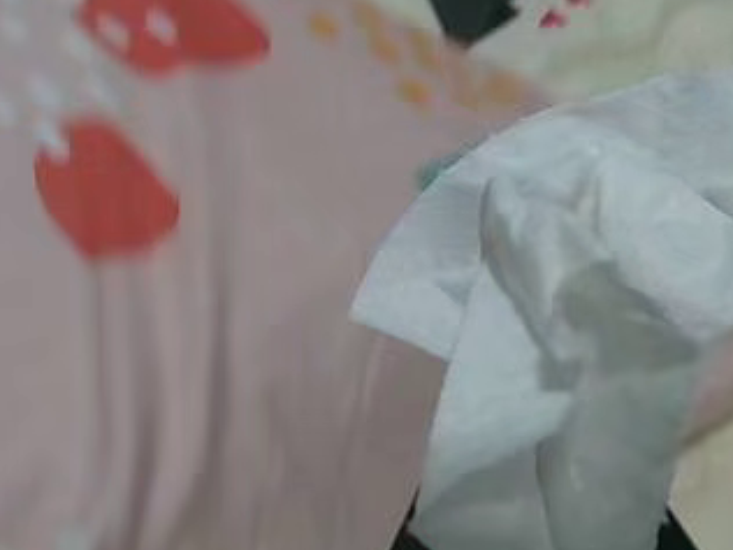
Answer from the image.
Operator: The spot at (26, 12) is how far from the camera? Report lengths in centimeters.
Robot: The spot at (26, 12) sits about 36.0 cm away.
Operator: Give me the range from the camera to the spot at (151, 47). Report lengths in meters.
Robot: Roughly 0.351 m from the viewpoint.
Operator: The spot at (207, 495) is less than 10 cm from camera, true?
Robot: no
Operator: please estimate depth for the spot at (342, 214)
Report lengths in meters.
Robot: Approximately 0.323 m.
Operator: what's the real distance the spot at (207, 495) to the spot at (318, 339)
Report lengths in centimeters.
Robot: Straight line: 6.0 cm.
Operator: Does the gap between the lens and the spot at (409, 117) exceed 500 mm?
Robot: no
